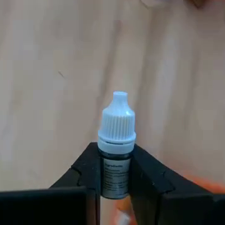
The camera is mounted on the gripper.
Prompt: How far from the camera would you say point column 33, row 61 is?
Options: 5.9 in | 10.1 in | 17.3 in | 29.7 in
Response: 10.1 in

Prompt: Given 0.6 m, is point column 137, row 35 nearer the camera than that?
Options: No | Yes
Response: Yes

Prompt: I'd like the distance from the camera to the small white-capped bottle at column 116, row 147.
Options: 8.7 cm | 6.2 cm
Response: 8.7 cm

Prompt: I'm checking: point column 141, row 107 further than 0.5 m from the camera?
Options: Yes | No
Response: No

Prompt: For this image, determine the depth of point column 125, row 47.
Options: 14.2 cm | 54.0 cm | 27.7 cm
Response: 27.7 cm

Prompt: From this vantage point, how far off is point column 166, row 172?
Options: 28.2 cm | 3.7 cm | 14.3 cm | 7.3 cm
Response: 7.3 cm

